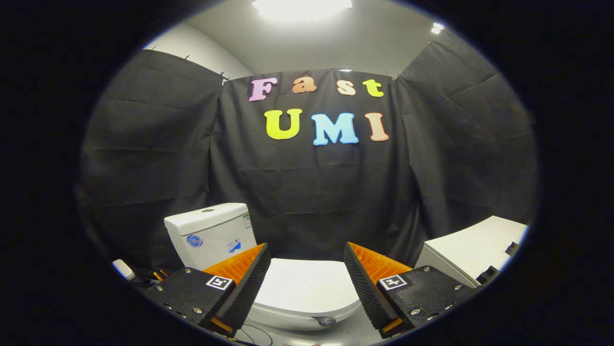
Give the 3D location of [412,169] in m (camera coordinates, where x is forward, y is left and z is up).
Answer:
(0.957, -0.730, 0.083)

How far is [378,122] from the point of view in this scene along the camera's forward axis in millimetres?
1142

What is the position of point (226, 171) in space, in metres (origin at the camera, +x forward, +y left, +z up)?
(1.127, 0.676, 0.074)

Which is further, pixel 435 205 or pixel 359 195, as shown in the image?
pixel 359 195

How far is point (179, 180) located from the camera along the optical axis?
863 mm

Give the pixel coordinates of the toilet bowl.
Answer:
[288,321]

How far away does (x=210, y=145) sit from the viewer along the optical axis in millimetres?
1139

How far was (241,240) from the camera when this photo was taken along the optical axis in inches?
19.45

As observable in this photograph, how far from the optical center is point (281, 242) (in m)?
1.100

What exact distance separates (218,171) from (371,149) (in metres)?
1.215

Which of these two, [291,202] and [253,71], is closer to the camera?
[291,202]

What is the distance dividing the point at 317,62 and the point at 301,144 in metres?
2.390

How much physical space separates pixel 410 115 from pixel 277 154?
115.7 cm

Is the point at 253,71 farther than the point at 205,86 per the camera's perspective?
Yes

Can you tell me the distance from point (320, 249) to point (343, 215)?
351mm

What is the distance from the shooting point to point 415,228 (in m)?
0.877

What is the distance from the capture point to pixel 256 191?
3.669 feet

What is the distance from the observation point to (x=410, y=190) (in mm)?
1000
